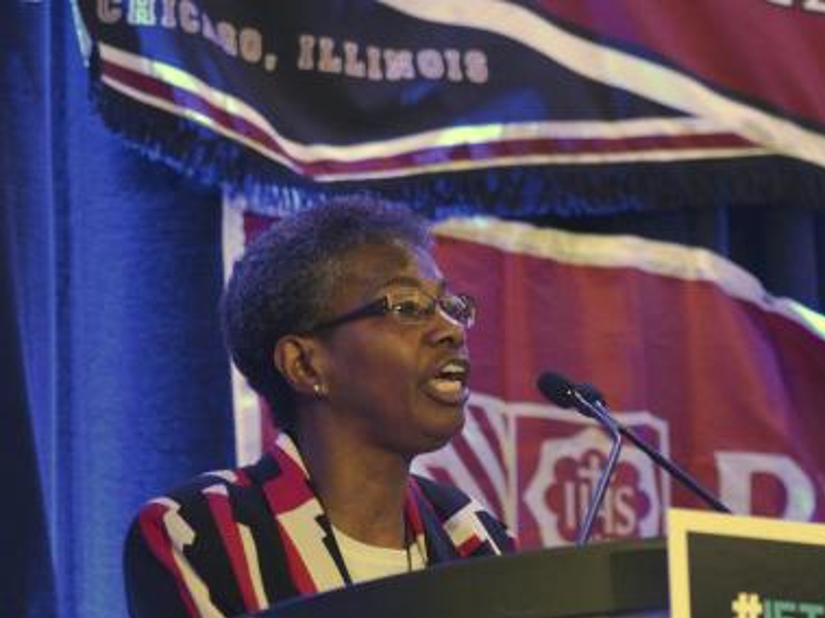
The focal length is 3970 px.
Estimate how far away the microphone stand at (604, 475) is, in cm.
377.8
